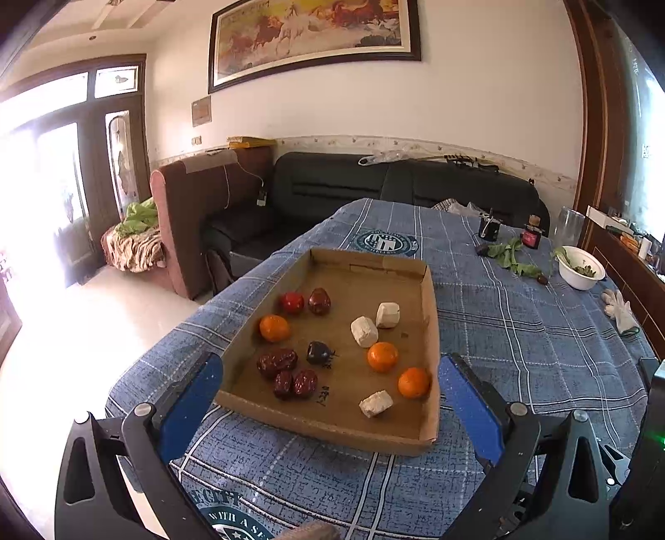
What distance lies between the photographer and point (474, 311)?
1.134 ft

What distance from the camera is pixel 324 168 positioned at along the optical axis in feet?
5.04

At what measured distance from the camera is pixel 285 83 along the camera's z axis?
1.53m

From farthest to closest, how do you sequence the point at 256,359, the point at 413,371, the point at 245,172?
the point at 245,172
the point at 256,359
the point at 413,371

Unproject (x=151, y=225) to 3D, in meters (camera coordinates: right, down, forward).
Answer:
(-1.552, -0.467, 1.791)

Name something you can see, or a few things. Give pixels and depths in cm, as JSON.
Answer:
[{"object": "blue plaid tablecloth", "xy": [519, 332], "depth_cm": 30.0}, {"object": "shallow cardboard tray", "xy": [430, 327], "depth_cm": 28.8}, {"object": "black sofa", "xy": [374, 187], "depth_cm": 144.0}, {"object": "red fruit", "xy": [291, 302], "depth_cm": 32.8}, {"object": "dark plum", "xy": [318, 352], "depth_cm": 26.1}]

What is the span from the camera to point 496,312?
0.34 m

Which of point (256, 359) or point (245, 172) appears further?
point (245, 172)

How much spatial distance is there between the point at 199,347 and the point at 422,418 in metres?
0.26

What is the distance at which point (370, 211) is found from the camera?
71.8 cm

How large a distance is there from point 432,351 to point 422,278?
0.17m

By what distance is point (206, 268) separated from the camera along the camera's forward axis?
1571mm

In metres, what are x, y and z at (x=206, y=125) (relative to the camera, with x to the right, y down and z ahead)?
(-1.222, -1.514, 1.973)

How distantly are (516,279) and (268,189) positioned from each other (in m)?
1.66

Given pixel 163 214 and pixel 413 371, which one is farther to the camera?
pixel 163 214

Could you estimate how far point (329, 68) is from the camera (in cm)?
136.9

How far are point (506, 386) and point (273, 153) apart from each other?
2066 mm

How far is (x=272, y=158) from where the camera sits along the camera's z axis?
1.81m
